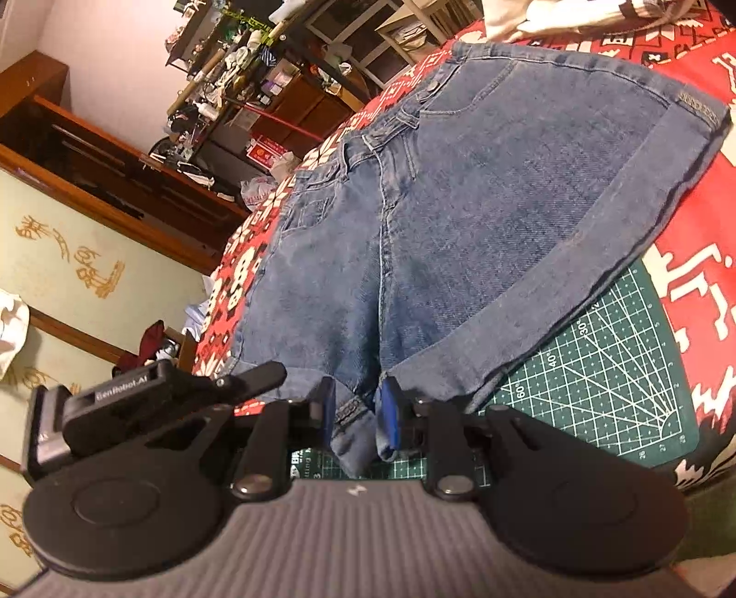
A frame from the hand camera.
[INFO] the surface at [264, 456] camera distance: 2.5 in
[INFO] distance camera to the surface at [478, 194]: 8.4 in
[INFO] depth of the surface at [281, 53]: 57.3 in
[INFO] distance from camera to the surface at [140, 134]: 79.8 in
